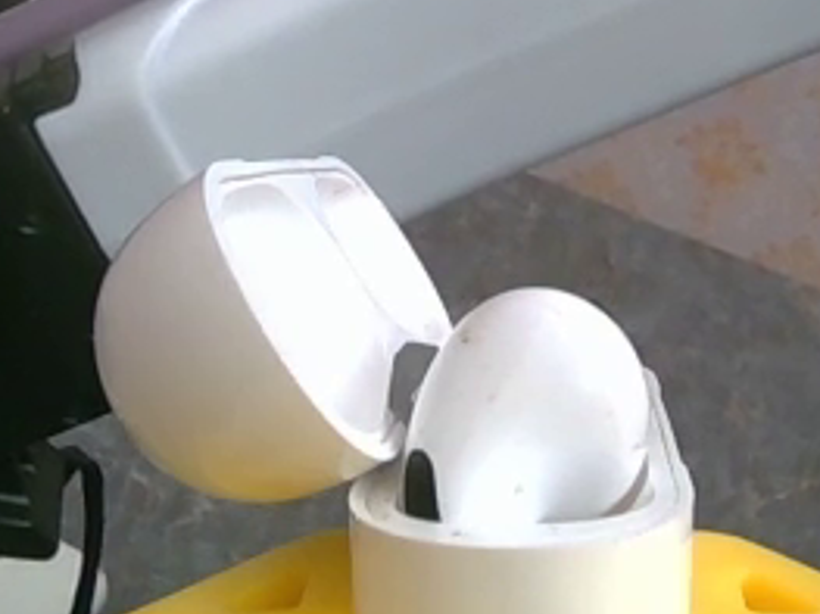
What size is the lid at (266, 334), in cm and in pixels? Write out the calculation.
Physical size ≈ 2.0 cm
Edges: (172, 197), (362, 472)
Size in the image = √((362 − 172)² + (472 − 197)²) = 334 px
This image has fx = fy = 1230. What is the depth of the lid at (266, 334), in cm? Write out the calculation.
Distance from the camera = focal length × physical size / size in the image = 1230 × 2.0 / 334 = 7.4 cm
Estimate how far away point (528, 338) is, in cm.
7.4
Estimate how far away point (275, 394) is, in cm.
6.8
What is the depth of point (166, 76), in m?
0.178
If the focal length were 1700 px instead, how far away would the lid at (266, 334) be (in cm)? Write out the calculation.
Distance from the camera = focal length × physical size / size in the image = 1700 × 2.0 / 334 = 10.2 cm
